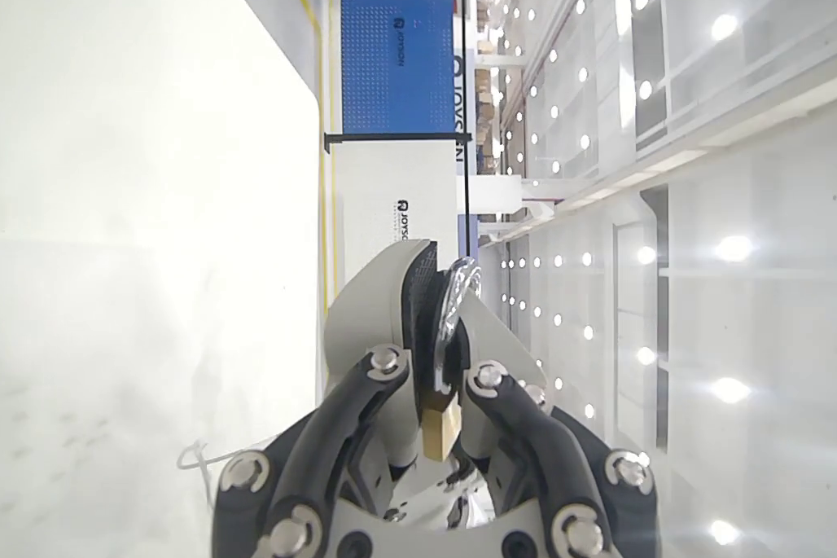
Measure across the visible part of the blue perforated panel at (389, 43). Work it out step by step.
Real span ~ 77.0 cm
Endpoints: (340, 44), (452, 42)
Apparent span = sqrt((452 - 340)**2 + (44 - 42)**2) = 112 px
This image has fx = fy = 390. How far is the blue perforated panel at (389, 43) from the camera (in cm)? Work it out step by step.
Distance = focal length * real span / apparent span = 390 * 77.0 / 112 = 268.1 cm
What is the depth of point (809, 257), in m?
3.65
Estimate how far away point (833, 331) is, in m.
3.46
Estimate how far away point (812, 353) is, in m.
3.60
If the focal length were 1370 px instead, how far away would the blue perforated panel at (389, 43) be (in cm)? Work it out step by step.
Distance = focal length * real span / apparent span = 1370 * 77.0 / 112 = 941.9 cm
